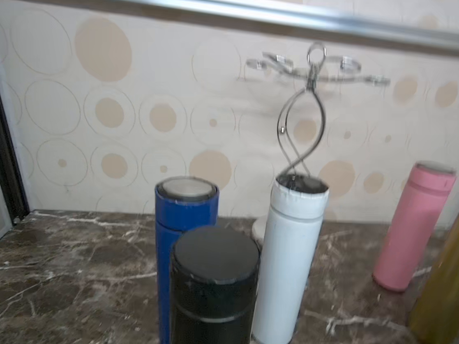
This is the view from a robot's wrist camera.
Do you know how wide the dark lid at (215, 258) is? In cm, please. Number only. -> 5.3
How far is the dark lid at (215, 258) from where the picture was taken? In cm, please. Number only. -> 18.0
